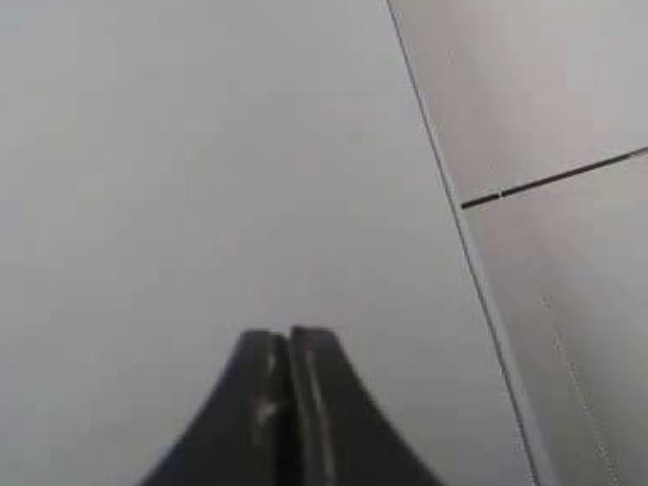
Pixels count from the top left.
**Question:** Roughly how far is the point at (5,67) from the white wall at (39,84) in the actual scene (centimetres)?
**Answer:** 3.2 centimeters.

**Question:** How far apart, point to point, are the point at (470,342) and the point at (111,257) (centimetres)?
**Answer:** 37.8 centimeters.

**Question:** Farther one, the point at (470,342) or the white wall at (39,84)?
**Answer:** The point at (470,342).

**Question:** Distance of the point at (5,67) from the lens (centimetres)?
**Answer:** 71.9 centimeters.

